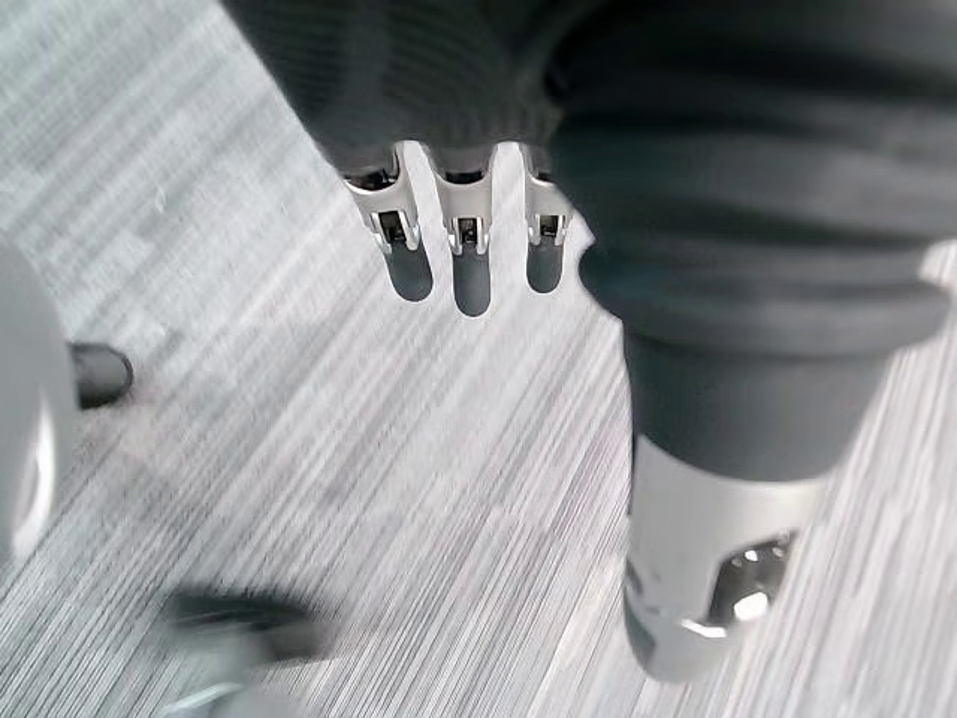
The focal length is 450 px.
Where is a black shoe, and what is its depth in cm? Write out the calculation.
Location: (105, 389)
Edge pixels: (98, 344), (109, 403)
Size in the image = √((109 - 98)² + (403 - 344)²) = 60 px
True size ≈ 6.2 cm
Depth = focal length · true size / size in the image = 450 · 6.2 / 60 = 46.5 cm
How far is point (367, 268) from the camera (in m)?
0.560
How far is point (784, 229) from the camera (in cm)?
6.1
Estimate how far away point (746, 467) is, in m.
0.104
